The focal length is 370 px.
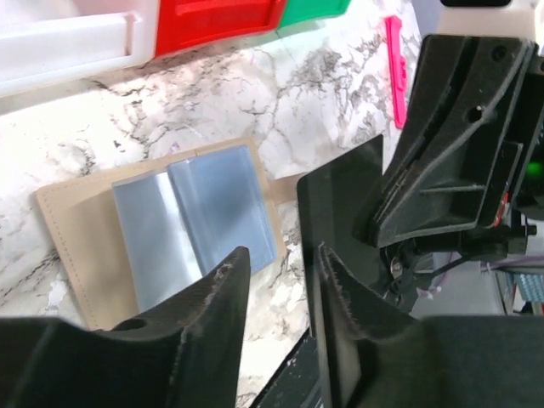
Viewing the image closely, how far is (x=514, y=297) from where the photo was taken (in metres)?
1.003

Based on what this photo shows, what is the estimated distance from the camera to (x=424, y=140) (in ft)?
0.605

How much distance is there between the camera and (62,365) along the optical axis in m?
0.035

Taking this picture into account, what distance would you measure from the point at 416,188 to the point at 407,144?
0.026 m

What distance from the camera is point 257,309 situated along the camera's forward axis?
293 millimetres

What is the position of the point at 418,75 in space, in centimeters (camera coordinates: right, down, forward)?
(8.2, -7.2, 20.1)

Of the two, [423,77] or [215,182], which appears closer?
[423,77]

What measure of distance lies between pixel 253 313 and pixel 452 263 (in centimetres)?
32.9

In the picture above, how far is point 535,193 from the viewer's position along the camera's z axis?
274 mm

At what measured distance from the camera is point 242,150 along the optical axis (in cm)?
27.8

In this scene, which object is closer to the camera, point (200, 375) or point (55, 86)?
point (200, 375)

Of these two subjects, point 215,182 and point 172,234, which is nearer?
point 172,234

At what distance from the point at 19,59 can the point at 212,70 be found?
0.142 metres

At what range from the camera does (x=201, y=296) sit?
0.306 ft

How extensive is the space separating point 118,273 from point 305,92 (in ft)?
0.797

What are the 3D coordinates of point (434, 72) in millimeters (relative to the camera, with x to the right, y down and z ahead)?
(89, -72, 194)

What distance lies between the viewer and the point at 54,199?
19.5 centimetres
